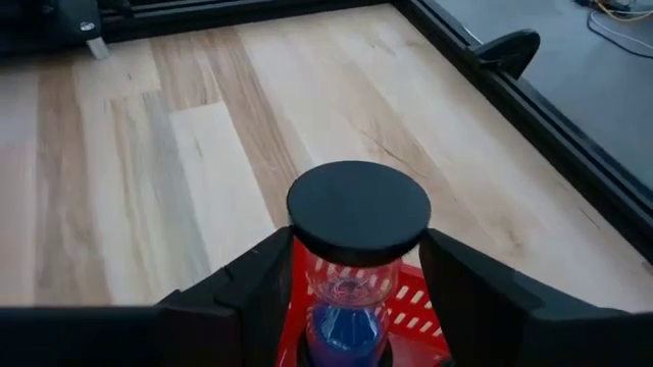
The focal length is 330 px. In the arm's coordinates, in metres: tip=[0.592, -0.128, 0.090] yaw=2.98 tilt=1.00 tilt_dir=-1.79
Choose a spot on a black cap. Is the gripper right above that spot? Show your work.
Black cap: at (356, 207)
Spot straight below the gripper: (358, 240)
Offset right in the picture ≈ -0.002 m
Offset up in the picture ≈ 0.006 m
Picture right, in the arm's axes = (cos(yaw), sin(yaw)) = (cos(2.98), sin(2.98)) = (-0.987, 0.161)
Picture up, in the arm's axes = (-sin(yaw), cos(yaw)) = (-0.161, -0.987)
Move = offset right · picture right + offset up · picture up = -0.002 · (-0.987, 0.161) + 0.006 · (-0.161, -0.987) = (0.001, -0.006) m
New position = tip + move = (0.592, -0.128) + (0.001, -0.006) = (0.593, -0.134) m
Length of the move = √(0.001² + (-0.006)²) = 0.006 m
Lined up (within 0.02 m)? 0.006 < 0.02, so yes
